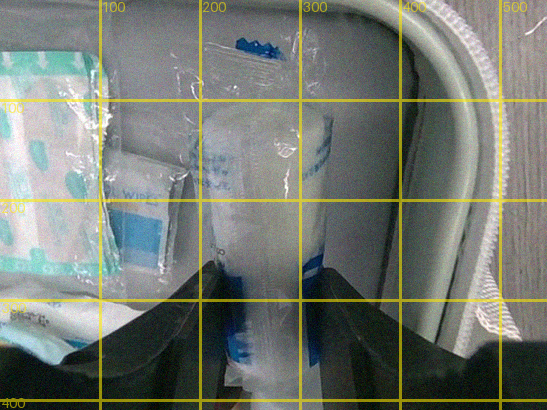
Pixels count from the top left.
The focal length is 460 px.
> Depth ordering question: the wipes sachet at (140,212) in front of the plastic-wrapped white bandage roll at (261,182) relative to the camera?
no
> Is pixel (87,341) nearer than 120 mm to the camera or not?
no
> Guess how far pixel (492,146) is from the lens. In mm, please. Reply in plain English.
Its depth is about 84 mm.
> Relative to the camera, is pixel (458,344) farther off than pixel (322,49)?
no
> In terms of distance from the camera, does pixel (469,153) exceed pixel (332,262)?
no
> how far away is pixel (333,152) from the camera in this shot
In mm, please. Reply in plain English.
Approximately 169 mm.
